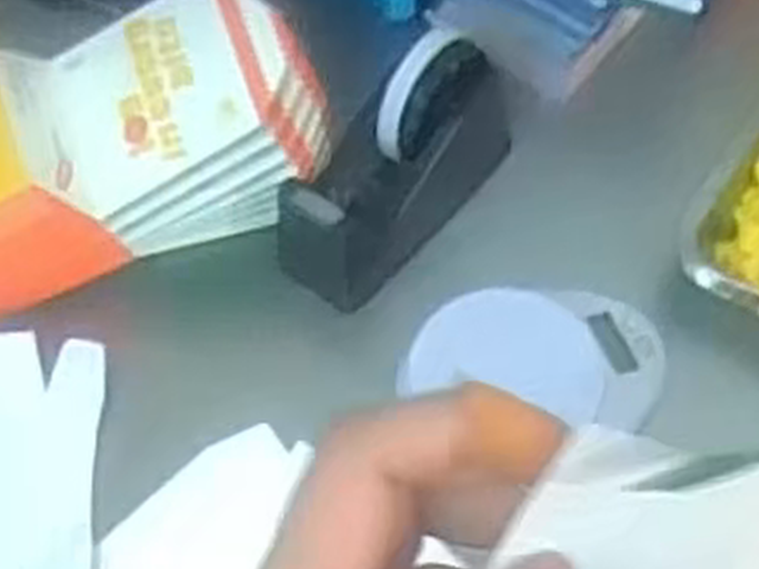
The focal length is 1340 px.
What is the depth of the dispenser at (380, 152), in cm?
76.2
